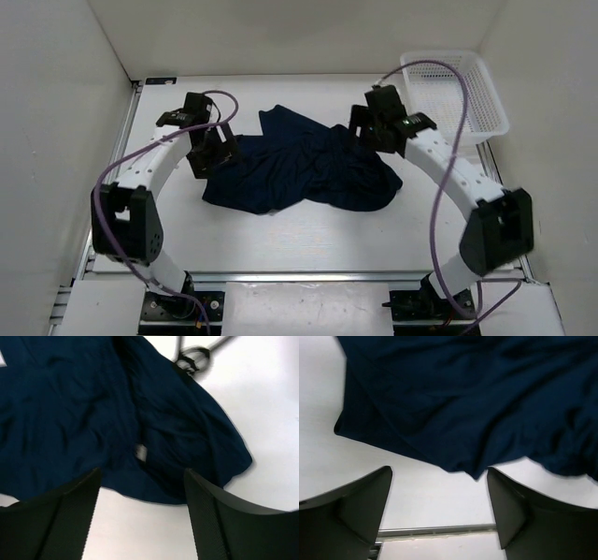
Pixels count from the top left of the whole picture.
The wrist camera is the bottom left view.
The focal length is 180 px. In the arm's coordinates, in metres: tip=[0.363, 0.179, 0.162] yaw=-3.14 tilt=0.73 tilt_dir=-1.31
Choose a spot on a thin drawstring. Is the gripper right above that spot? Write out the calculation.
Thin drawstring: at (191, 357)
Going straight down, the gripper lands at: (166, 446)
Gap right in the picture ≈ 0.032 m
Gap up in the picture ≈ 0.128 m
Picture right, in the arm's axes = (cos(yaw), sin(yaw)) = (cos(-3.14), sin(-3.14)) = (-1.000, -0.002)
Picture up, in the arm's axes = (-sin(yaw), cos(yaw)) = (0.002, -1.000)
Move = gap right × picture right + gap up × picture up = 0.032 × (-1.000, -0.002) + 0.128 × (0.002, -1.000) = (-0.032, -0.128) m
Goal = tip + move = (0.363, 0.179) + (-0.032, -0.128) = (0.331, 0.051) m
Length of the move = √((-0.032)² + (-0.128)²) = 0.132 m
Lined up (within 0.02 m)? 0.132 ≥ 0.02, so no
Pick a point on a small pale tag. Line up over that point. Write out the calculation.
Small pale tag: at (140, 452)
Going straight down, the gripper lands at: (166, 446)
Gap right in the picture ≈ -0.042 m
Gap up in the picture ≈ -0.012 m
Picture right, in the arm's axes = (cos(yaw), sin(yaw)) = (cos(-3.14), sin(-3.14)) = (-1.000, -0.002)
Picture up, in the arm's axes = (-sin(yaw), cos(yaw)) = (0.002, -1.000)
Move = gap right × picture right + gap up × picture up = -0.042 × (-1.000, -0.002) + (-0.012) × (0.002, -1.000) = (0.042, 0.012) m
Goal = tip + move = (0.363, 0.179) + (0.042, 0.012) = (0.405, 0.191) m
Length of the move = √(0.042² + 0.012²) = 0.044 m
Lined up already (within 0.02 m)? 0.044 ≥ 0.02, so no
